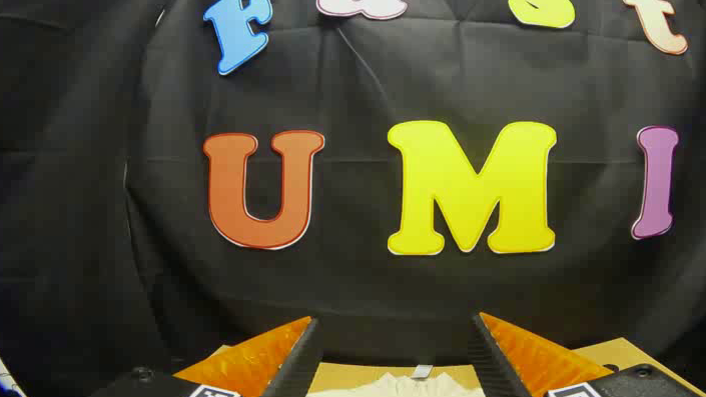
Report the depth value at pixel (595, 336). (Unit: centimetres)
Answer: roughly 54.9 cm
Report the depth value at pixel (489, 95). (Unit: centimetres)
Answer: roughly 56.9 cm
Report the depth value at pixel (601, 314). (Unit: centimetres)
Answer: roughly 54.1 cm
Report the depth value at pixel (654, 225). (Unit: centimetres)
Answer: roughly 49.0 cm
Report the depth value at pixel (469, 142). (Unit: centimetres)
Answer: roughly 57.6 cm
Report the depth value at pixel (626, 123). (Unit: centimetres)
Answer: roughly 50.6 cm
